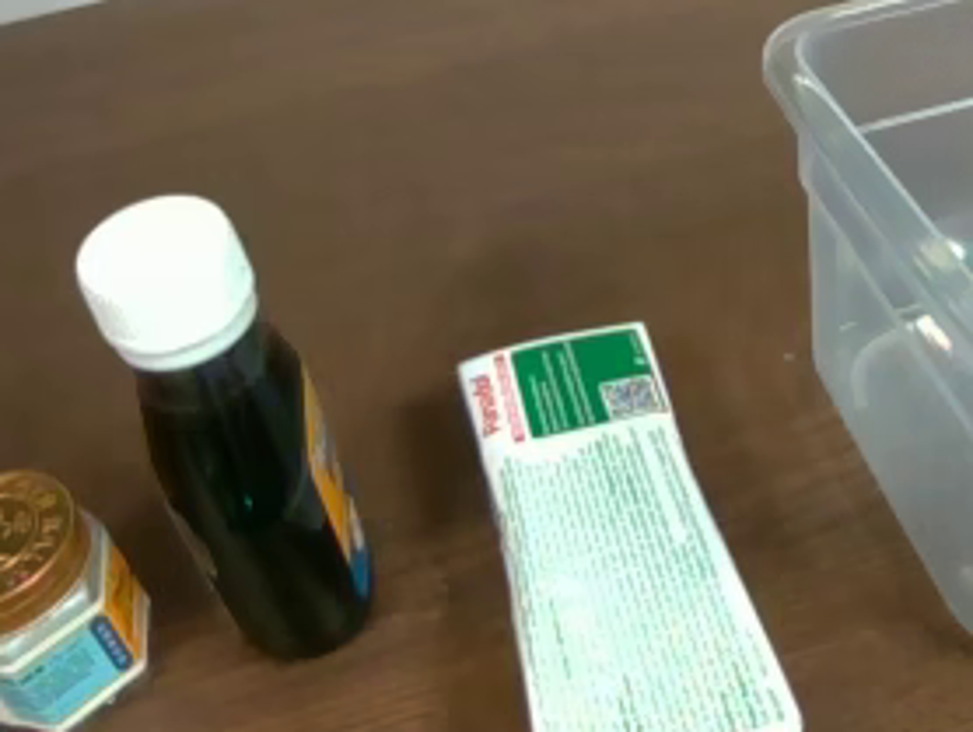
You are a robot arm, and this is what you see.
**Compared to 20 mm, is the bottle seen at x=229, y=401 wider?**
yes

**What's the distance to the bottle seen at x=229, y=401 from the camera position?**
about 22.1 cm

